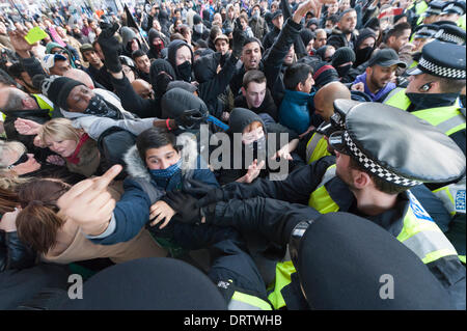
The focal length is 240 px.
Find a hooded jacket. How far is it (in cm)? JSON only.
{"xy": [150, 194], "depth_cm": 88.6}
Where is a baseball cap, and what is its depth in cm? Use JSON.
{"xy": [386, 58], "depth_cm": 132.5}
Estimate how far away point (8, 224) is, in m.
0.874
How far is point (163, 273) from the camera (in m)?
0.445
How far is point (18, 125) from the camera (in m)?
1.245
